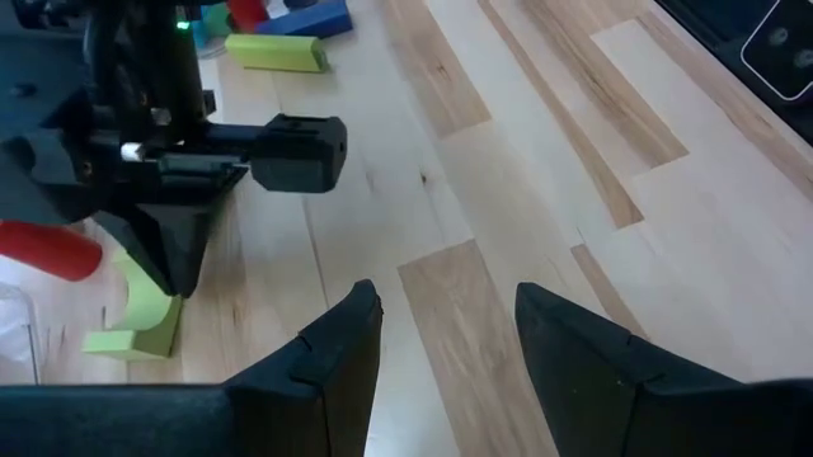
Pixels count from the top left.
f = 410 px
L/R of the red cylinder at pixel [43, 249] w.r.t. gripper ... left
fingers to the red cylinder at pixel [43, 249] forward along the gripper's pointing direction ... 12.2 centimetres
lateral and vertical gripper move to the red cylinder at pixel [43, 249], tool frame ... left 22.4 centimetres, down 3.5 centimetres
